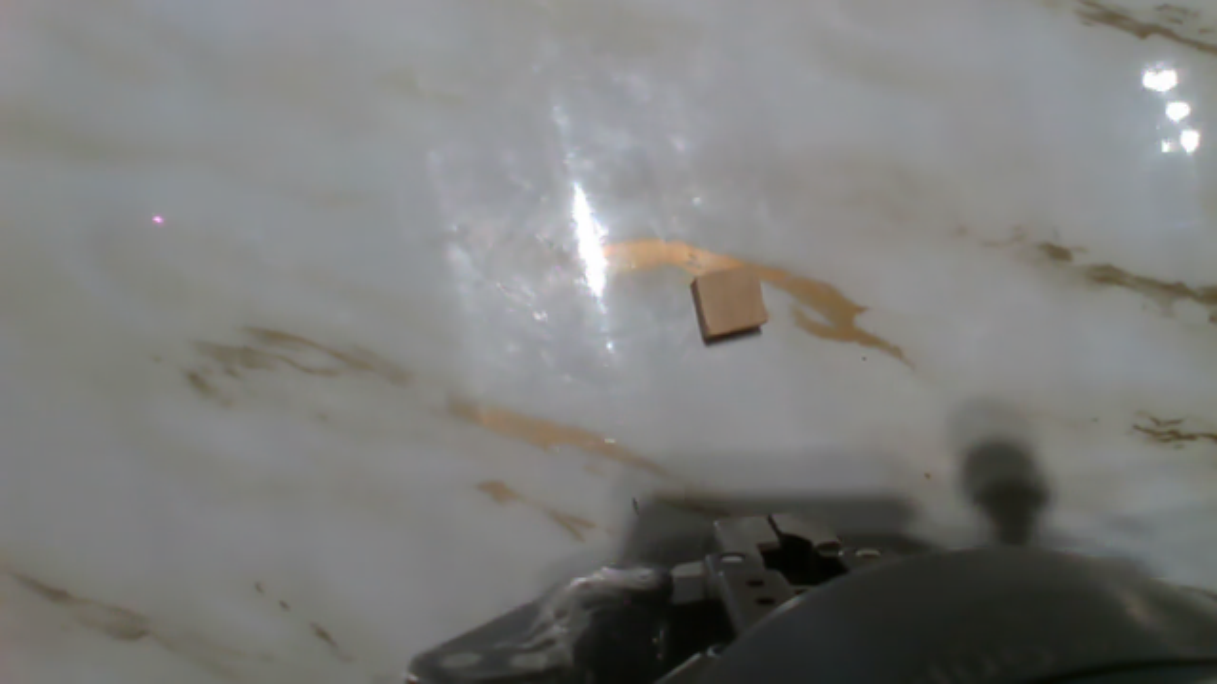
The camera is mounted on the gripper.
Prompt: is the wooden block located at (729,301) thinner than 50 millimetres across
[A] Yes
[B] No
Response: A

